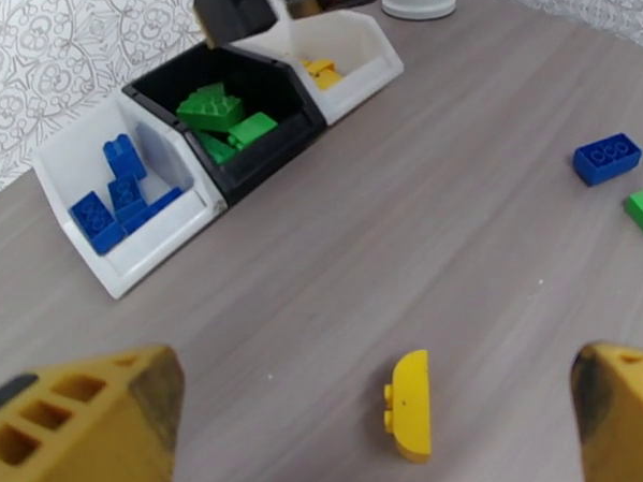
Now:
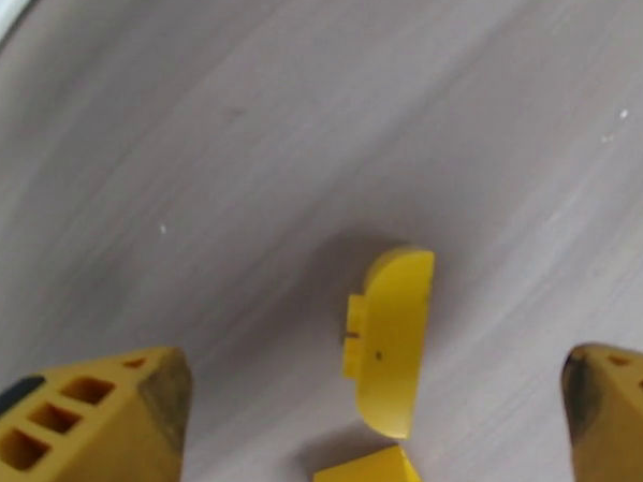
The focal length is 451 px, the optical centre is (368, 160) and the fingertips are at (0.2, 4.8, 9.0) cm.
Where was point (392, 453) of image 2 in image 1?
out of view
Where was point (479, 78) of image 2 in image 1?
[447, 283]
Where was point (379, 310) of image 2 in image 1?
[400, 381]
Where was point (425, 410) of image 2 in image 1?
[447, 465]
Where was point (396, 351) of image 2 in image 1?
[414, 399]
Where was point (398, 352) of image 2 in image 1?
[415, 399]
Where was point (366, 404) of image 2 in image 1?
[400, 432]
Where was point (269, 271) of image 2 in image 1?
[338, 392]
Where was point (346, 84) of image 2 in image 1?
[374, 296]
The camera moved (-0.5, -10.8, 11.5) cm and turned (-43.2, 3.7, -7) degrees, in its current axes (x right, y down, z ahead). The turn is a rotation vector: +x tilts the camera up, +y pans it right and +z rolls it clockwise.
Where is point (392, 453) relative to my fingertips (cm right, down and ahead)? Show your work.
Match in image 1: out of view, so can't triangulate
Estimated depth ~ 14.5 cm
Right of the camera ~ 0.9 cm
Down from the camera ~ 11.4 cm
Offset = (right, down, depth) - fingertips = (0.9, 11.4, 14.5) - (0.2, 4.8, 9.0) = (0.7, 6.6, 5.5) cm
Between the fingers? no
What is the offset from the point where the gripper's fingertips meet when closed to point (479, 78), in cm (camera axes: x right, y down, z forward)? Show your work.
Match in image 1: (447, 283)
Lens distortion: too large to triangulate
Estimated depth ~ 16.8 cm
Right of the camera ~ 4.3 cm
Down from the camera ~ -3.1 cm
Offset = (right, down, depth) - fingertips = (4.3, -3.1, 16.8) - (0.2, 4.8, 9.0) = (4.1, -7.9, 7.8) cm
Between the fingers? no
